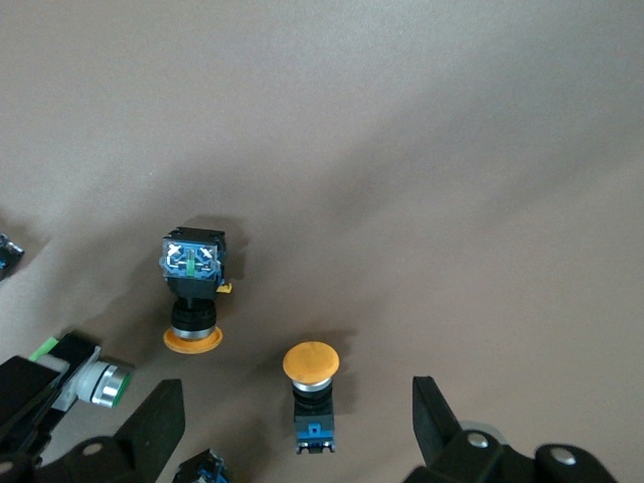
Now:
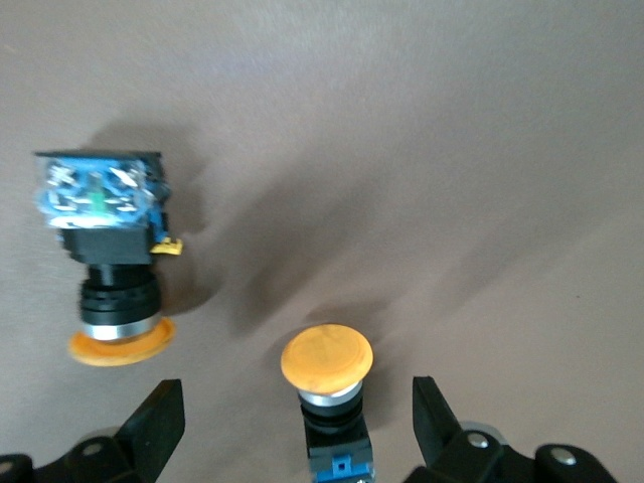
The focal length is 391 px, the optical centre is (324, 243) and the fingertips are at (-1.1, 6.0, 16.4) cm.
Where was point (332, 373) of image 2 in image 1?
[312, 372]
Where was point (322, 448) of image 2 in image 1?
[303, 417]
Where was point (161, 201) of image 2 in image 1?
[222, 262]
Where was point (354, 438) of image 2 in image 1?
[323, 413]
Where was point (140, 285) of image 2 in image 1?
[206, 309]
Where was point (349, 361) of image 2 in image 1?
[323, 366]
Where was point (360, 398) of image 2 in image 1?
[330, 388]
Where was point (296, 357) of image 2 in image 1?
[292, 360]
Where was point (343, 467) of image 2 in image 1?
[315, 431]
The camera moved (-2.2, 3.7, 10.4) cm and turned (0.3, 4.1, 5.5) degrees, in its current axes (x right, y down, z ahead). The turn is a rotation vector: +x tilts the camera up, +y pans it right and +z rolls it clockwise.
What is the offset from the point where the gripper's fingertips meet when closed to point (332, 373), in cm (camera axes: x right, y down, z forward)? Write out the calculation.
In image 1: (312, 372)
Lens distortion: small
With the camera's turn undone = (312, 372) rotated by (-0.3, -4.1, -5.5) degrees = (297, 377)
Parallax in x = 297 - 332 = -35 px
Pixels from centre = 297 - 324 = -27 px
Depth = (focal length * move right - pixels from centre * move ahead) / parallax = (391 * (-2.2) - (-27) * 10.4) / (-35) = (-860.2 - (-280.8)) / (-35) = -579.4 / (-35) = 16.6 cm
Right of the camera = (x - centre x) * depth / focal length = (332 - 324) * 16.6 / 391 = 0.3 cm
Down from the camera = (y - centre y) * depth / focal length = (373 - 243) * 16.6 / 391 = 5.5 cm
Offset = (right, down, depth) - fingertips = (0.3, 5.5, 16.6) - (-1.1, 6.0, 16.4) = (1.4, -0.5, 0.2) cm
Would closing now pinch that exact spot? yes
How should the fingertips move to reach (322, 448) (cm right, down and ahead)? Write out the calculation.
In image 1: (303, 417)
Lens distortion: small
With the camera's turn undone = (303, 417) rotated by (-0.3, -4.1, -5.5) degrees = (292, 423)
Parallax in x = 292 - 322 = -30 px
Pixels from centre = 292 - 324 = -32 px
Depth = (focal length * move right - pixels from centre * move ahead) / parallax = (391 * (-2.2) - (-32) * 10.4) / (-30) = (-860.2 - (-332.8)) / (-30) = -527.4 / (-30) = 17.6 cm
Right of the camera = (x - centre x) * depth / focal length = (322 - 324) * 17.6 / 391 = -0.1 cm
Down from the camera = (y - centre y) * depth / focal length = (448 - 243) * 17.6 / 391 = 9.2 cm
Offset = (right, down, depth) - fingertips = (-0.1, 9.2, 17.6) - (-1.1, 6.0, 16.4) = (1.0, 3.2, 1.2) cm
Would closing now pinch that exact spot? no
